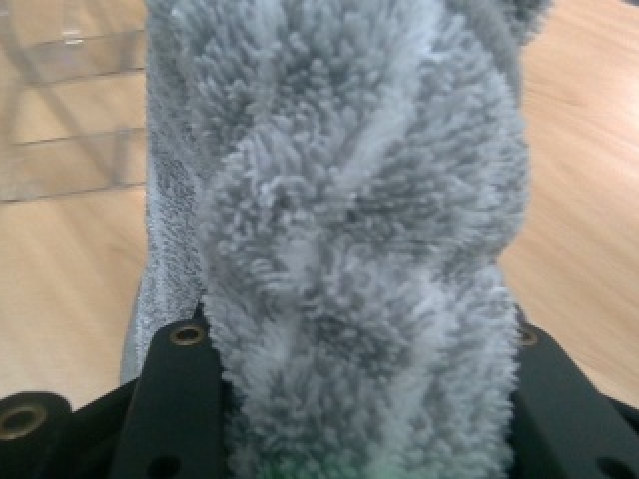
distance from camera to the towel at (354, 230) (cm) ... 6.4
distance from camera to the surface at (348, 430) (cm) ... 6.2
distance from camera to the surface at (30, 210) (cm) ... 26.3
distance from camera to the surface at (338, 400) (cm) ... 6.2
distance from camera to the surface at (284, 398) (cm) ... 6.4
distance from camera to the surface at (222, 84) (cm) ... 6.4
